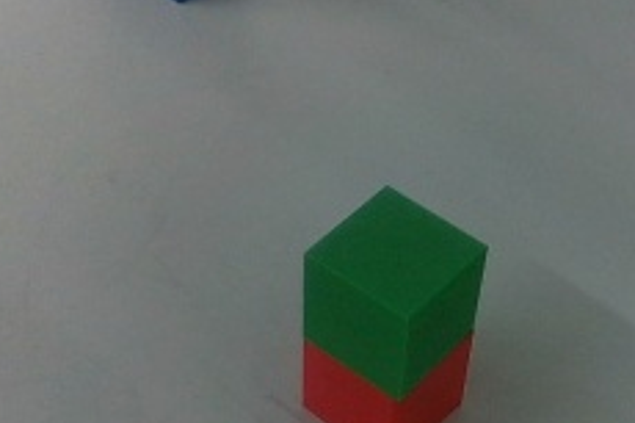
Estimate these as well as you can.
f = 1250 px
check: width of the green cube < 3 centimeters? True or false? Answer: False
